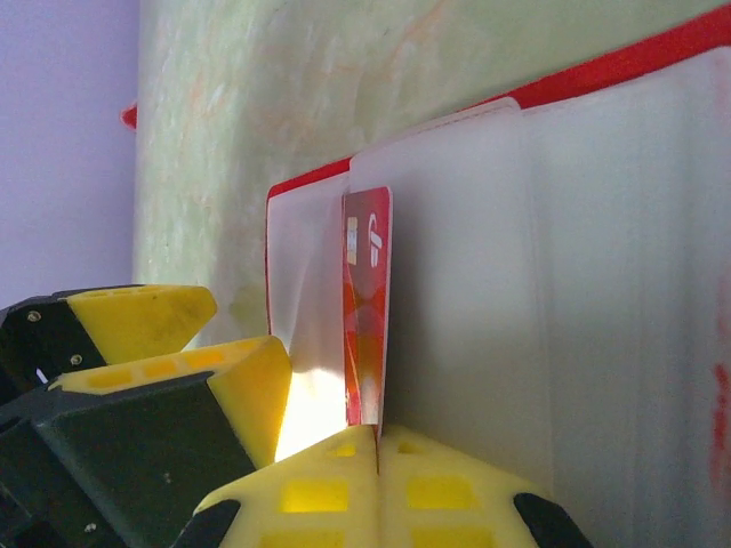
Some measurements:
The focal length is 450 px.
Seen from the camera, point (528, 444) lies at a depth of 8.3 cm.
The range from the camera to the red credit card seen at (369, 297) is 10.8 cm.
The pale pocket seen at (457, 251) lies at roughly 9.5 cm from the camera.
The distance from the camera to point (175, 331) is 22.0 cm.
